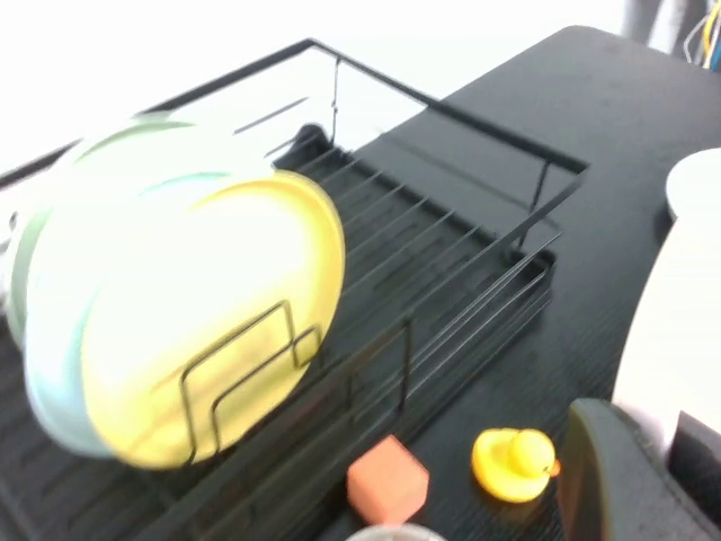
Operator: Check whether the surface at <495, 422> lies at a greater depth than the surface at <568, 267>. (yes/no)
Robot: no
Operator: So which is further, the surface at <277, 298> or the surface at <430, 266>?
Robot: the surface at <430, 266>
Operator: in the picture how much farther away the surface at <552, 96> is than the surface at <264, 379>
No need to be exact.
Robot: approx. 441 mm
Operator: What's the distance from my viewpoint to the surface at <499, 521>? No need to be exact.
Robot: approx. 464 mm
